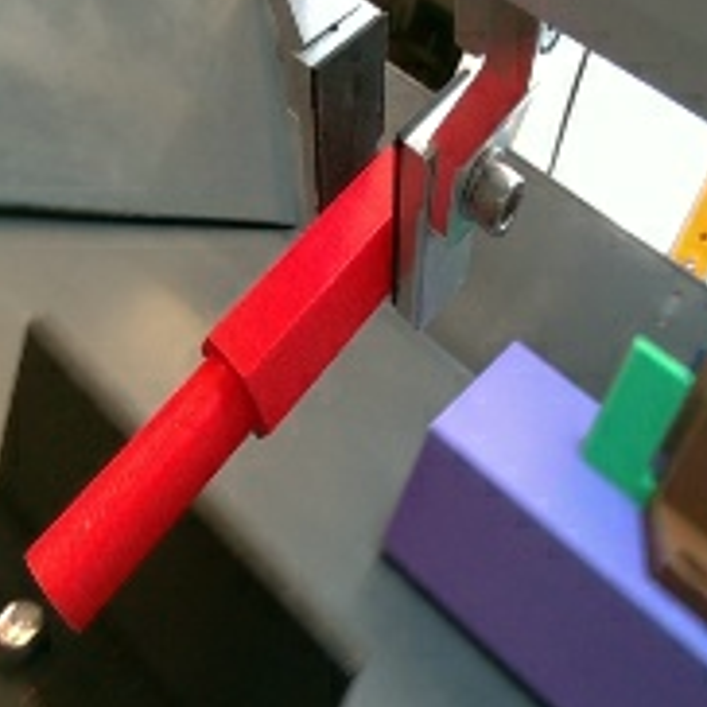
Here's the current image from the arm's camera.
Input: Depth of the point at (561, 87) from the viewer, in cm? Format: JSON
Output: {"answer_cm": 65.3}
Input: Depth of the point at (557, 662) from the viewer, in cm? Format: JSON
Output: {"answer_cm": 24.4}
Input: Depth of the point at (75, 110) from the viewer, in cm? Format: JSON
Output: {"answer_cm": 37.8}
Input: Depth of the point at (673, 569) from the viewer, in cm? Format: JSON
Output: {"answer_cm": 24.6}
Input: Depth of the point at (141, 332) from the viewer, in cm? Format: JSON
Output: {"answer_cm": 31.2}
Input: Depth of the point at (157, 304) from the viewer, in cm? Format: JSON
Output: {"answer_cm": 34.2}
